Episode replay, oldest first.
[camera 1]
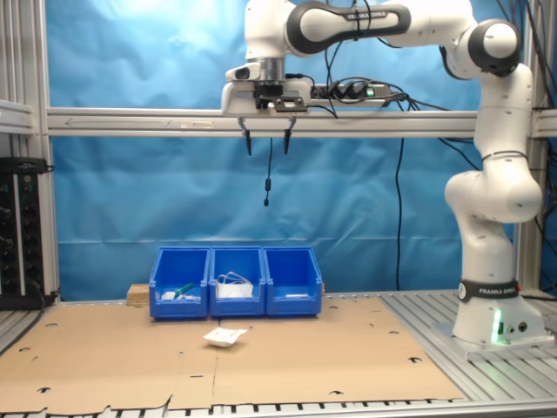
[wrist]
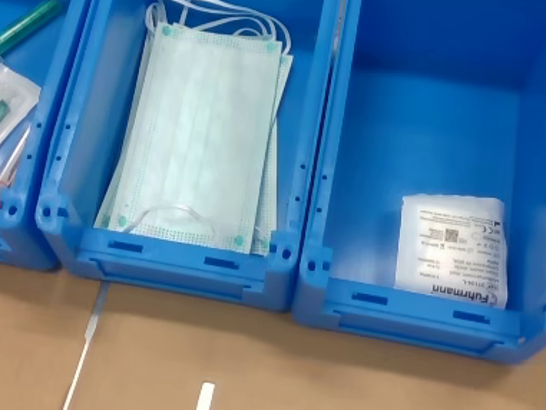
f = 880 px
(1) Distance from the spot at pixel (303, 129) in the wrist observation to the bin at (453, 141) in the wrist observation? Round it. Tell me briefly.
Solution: roughly 0.17 m
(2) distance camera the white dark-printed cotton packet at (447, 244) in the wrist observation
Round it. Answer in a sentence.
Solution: The depth is 0.58 m.
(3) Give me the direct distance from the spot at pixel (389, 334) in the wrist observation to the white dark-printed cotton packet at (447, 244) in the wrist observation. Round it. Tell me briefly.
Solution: Roughly 0.07 m in a straight line.
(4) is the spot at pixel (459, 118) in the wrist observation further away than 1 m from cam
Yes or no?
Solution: no
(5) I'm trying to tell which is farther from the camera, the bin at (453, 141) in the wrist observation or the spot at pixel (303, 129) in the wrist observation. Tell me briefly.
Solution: Farther: the bin at (453, 141) in the wrist observation
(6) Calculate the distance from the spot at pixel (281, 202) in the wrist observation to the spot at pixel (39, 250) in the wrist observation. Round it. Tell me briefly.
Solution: Around 0.17 m, point to point.
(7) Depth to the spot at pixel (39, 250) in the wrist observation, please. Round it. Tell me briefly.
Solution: Looks like 0.55 m.
